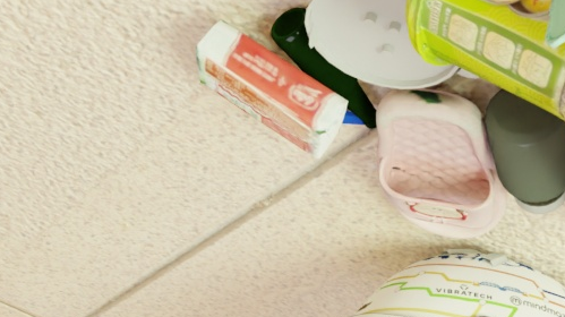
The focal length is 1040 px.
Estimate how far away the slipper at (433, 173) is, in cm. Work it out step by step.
Opposite edges: (443, 91), (443, 236)
True span parallel to the image plane ≈ 11.4 cm
Span in the image = 236 - 91 = 145 px
Depth = focal length * true span / span in the image = 1040 * 11.4 / 145 = 81.8 cm
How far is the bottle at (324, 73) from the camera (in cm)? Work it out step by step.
Opposite edges: (285, 11), (371, 128)
True span parallel to the image plane ≈ 10.9 cm
Span in the image = sqrt((371 - 285)^2 + (128 - 11)^2) = 145 px
Depth = focal length * true span / span in the image = 1040 * 10.9 / 145 = 78.2 cm
